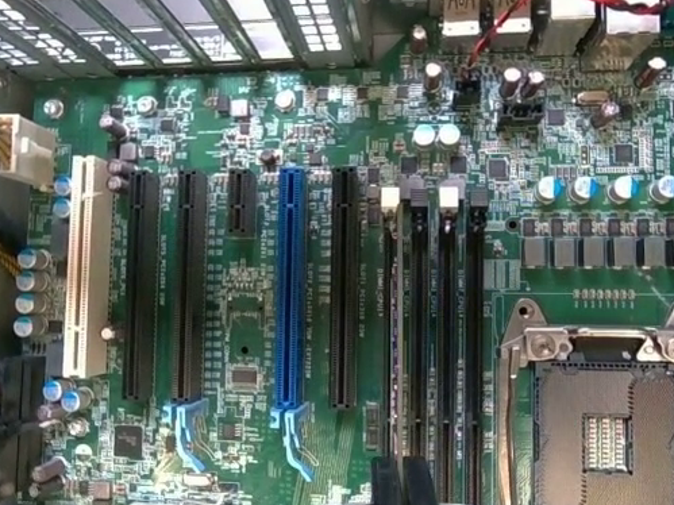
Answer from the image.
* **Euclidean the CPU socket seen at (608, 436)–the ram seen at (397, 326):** 8.6 cm.
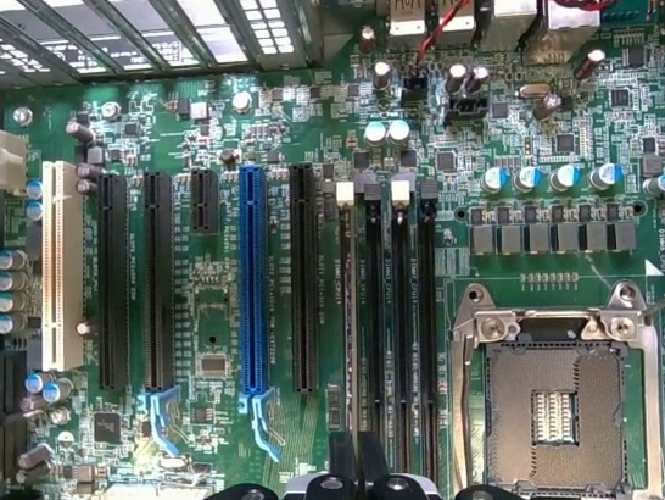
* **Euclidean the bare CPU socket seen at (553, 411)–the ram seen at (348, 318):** 8.6 cm.
